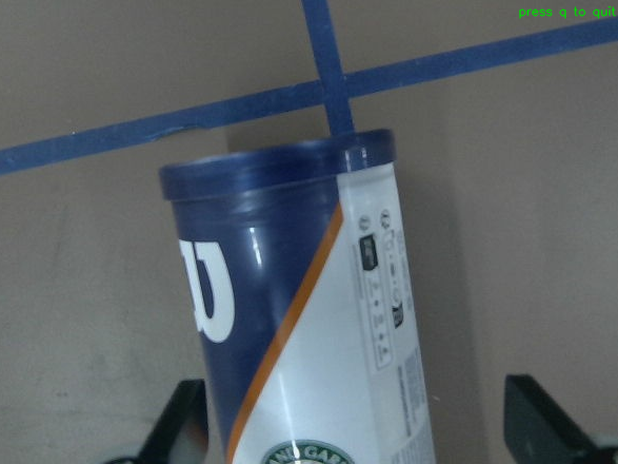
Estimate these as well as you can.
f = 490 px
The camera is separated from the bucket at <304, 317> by 14 cm.
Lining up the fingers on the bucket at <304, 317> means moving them 1 cm to the left and 3 cm up.
